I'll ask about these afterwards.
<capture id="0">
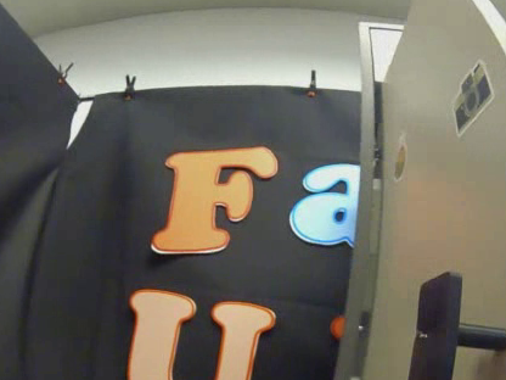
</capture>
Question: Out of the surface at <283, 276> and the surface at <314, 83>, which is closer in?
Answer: the surface at <283, 276>

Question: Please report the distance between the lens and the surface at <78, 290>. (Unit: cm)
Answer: 86cm

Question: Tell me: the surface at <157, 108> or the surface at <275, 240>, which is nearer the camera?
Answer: the surface at <275, 240>

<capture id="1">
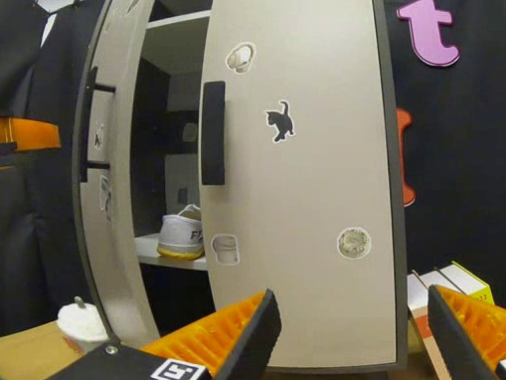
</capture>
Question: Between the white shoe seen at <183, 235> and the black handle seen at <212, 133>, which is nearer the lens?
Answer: the black handle

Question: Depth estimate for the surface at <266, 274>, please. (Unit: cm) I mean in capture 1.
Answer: 42cm

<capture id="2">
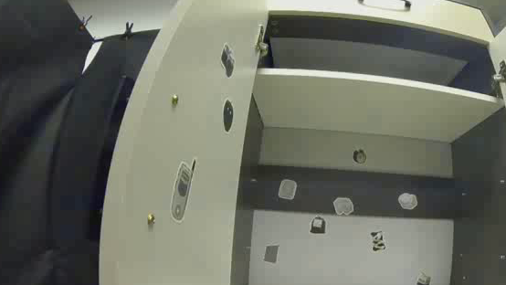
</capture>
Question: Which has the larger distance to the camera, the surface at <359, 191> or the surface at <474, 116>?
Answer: the surface at <359, 191>

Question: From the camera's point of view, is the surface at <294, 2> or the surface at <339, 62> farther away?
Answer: the surface at <339, 62>

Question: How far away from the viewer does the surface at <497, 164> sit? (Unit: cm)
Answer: 40cm

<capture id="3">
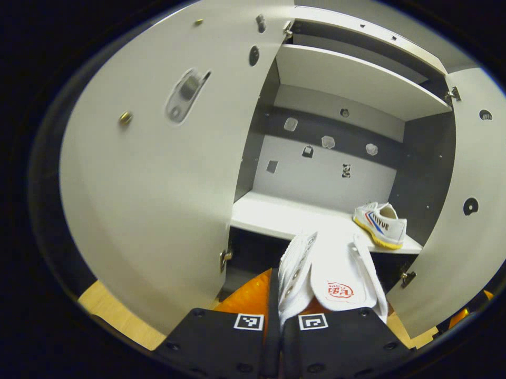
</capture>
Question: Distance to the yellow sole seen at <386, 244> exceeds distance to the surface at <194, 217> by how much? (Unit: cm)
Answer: 4cm

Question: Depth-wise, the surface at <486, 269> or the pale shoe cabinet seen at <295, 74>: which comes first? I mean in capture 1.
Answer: the pale shoe cabinet seen at <295, 74>

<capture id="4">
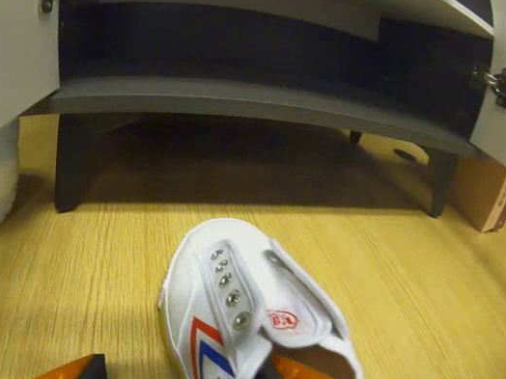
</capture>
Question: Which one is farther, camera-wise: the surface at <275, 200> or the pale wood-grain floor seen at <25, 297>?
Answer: the surface at <275, 200>

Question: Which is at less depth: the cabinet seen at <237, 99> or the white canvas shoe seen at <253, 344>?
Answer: the white canvas shoe

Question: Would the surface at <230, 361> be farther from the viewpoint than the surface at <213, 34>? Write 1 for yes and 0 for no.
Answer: 0

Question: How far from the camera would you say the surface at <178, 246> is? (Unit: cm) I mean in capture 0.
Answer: 93cm

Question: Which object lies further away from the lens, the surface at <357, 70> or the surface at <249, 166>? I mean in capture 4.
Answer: the surface at <357, 70>

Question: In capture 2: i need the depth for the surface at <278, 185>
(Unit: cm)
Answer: 64cm

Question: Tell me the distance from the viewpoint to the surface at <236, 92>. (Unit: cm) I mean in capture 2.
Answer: 38cm

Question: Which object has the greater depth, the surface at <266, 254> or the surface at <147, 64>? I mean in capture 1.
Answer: the surface at <147, 64>

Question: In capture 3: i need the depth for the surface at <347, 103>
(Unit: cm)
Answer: 41cm

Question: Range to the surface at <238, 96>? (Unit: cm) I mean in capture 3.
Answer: 19cm

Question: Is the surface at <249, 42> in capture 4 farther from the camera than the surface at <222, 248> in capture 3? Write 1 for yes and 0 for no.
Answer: 1

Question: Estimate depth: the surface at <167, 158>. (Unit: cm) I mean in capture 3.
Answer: 11cm

